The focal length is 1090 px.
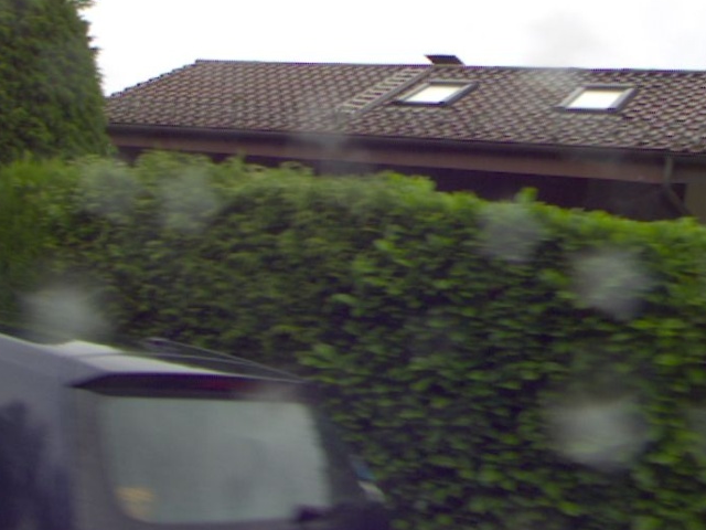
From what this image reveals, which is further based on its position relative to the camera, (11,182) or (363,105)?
(363,105)

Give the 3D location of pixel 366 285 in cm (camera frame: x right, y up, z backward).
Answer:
(7, -10, -558)

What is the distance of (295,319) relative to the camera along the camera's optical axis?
5.76 metres

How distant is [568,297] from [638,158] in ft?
27.3

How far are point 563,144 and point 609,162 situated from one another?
588 millimetres

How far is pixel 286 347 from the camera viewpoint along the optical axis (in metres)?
5.78

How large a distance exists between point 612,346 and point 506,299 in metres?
0.59

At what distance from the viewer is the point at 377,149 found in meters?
14.2

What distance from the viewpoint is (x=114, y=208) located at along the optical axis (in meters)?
6.58

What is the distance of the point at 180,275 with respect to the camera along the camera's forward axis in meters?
6.19

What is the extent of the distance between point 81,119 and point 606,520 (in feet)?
20.6

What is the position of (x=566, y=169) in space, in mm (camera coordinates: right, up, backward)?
(2522, 1073, -13103)

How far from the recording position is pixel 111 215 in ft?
21.6

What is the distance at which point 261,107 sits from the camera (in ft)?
50.1

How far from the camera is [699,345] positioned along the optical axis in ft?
15.2

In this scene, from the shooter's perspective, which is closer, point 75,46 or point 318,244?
point 318,244

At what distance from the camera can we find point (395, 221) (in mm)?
5626

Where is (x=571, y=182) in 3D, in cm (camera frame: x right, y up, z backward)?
(278, 99, -1406)

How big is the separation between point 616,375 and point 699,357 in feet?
1.18

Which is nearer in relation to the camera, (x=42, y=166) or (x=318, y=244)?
(x=318, y=244)

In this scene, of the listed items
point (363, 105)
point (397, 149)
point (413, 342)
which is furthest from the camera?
point (363, 105)

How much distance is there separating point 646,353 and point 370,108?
1102cm

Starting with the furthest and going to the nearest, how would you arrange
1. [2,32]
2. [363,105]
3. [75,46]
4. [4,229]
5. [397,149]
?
[363,105], [397,149], [75,46], [2,32], [4,229]
